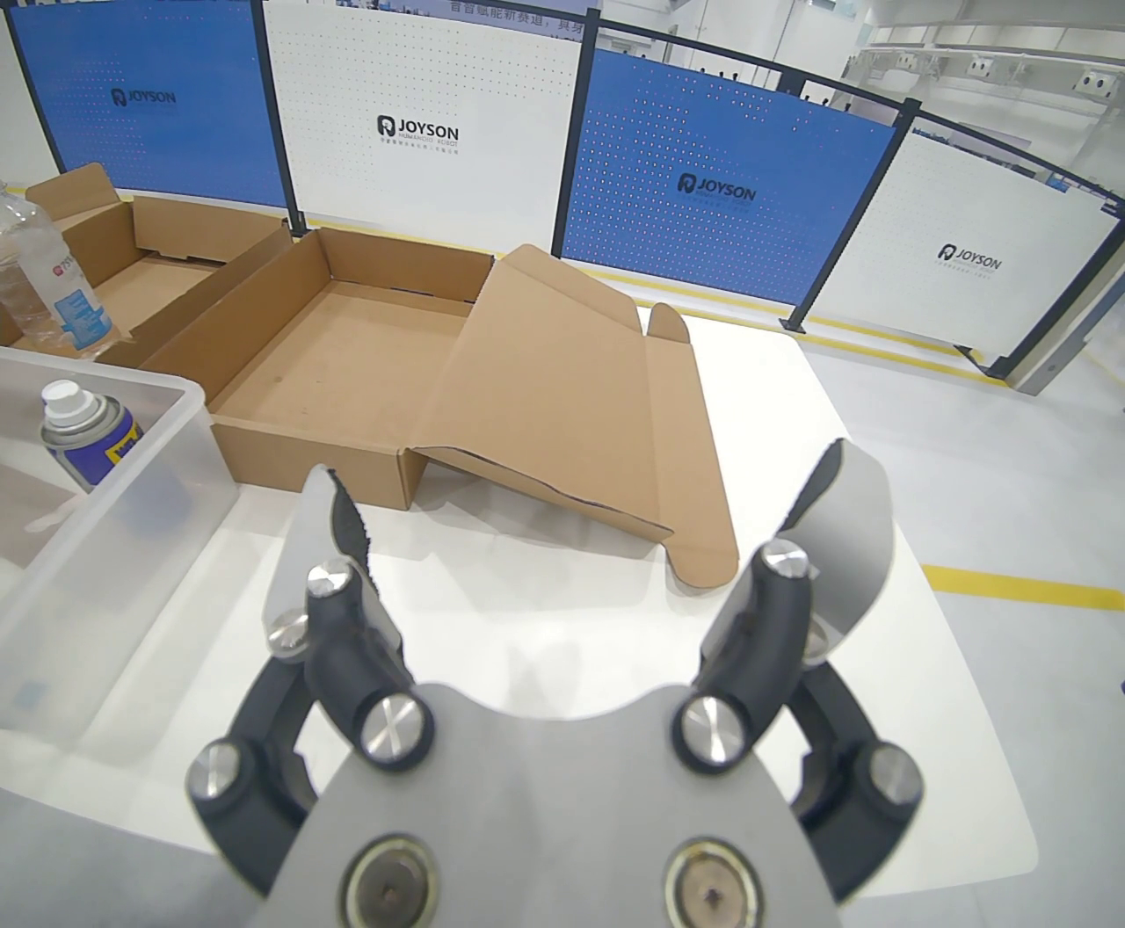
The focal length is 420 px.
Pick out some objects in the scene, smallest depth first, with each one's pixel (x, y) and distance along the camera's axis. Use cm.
- open brown cardboard box: [370, 358], 42.9 cm
- open brown cardboard box: [155, 264], 48.9 cm
- white partition panel: [431, 128], 199.1 cm
- blue partition panel: [680, 174], 203.9 cm
- white partition panel: [953, 245], 206.3 cm

